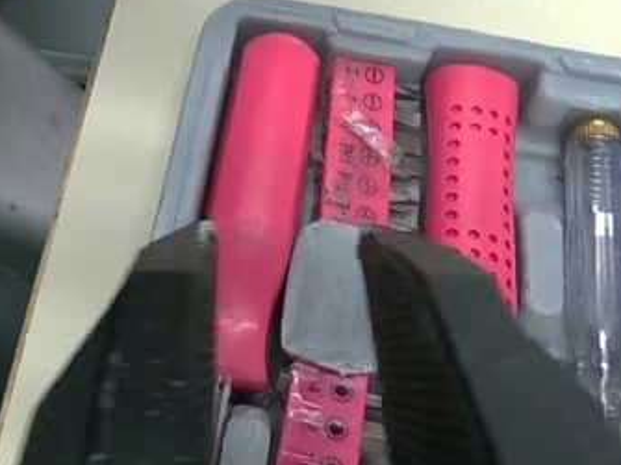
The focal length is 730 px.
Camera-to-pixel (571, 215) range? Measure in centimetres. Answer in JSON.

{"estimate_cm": 17.9}

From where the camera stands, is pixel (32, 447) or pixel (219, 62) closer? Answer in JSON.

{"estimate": "pixel (32, 447)"}

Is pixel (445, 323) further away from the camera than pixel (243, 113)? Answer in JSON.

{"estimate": false}

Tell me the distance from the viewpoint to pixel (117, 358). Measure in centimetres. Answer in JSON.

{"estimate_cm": 6.7}

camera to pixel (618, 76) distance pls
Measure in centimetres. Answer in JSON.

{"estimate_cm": 18.7}

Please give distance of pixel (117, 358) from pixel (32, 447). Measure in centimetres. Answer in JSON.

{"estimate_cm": 1.1}

